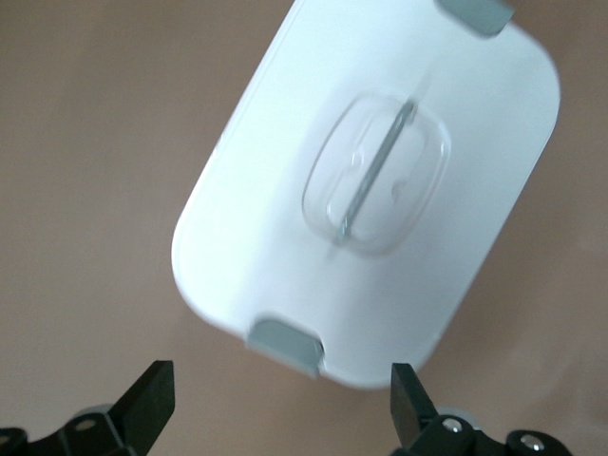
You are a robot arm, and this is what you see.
Operator: How far forward along the gripper's axis does the handle @ <373, 173> sit relative to the gripper's fingertips, in mm? Just the number.
Robot: 144
Operator: Find how much the lid @ <285, 218> is above or below the end effector axis, per the wrist camera. I need it in mm. Just the number. Use signs: + is down.
Robot: -61
Operator: what's the forward distance to the lid @ <285, 218> from the fingertips along the approach axis
I need it in mm. Just the number.
Robot: 137
Operator: wrist camera: gripper needs up or down to point at the handle @ <373, 173>?
Robot: up
Operator: Do we move right or left to line up with the handle @ <373, 173>?
Robot: right
